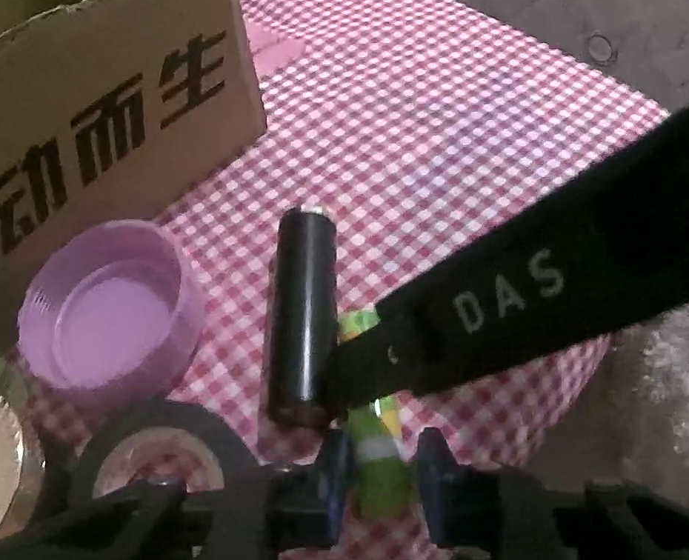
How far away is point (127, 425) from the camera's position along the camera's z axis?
0.168m

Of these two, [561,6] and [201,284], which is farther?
[561,6]

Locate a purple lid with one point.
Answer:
(110, 316)

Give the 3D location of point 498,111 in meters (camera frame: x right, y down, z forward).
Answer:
(0.075, -0.084, 0.257)

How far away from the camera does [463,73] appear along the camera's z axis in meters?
0.279

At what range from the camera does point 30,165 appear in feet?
0.573

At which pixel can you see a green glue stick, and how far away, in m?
(379, 470), 0.145 m

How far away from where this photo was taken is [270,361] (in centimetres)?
17.2

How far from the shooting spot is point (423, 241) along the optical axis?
8.47 inches

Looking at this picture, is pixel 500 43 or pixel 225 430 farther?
pixel 500 43

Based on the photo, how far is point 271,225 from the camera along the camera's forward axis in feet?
0.752

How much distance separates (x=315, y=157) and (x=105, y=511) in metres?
0.194

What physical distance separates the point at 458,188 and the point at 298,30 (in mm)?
169

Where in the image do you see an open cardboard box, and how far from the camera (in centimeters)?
(29, 105), 16.2 centimeters

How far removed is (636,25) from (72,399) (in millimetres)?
567

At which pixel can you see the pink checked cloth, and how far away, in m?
(451,120), 0.256 m

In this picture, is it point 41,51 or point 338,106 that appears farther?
point 338,106

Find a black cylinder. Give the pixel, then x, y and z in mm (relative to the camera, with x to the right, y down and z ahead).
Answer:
(301, 320), at (-14, 13, 175)

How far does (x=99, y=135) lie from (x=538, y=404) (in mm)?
189

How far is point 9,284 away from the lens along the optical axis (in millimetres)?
195

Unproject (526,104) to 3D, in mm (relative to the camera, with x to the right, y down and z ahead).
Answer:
(90, -90, 259)

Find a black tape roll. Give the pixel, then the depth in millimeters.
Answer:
(152, 454), 166 millimeters

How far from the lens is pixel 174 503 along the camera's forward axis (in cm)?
8.9
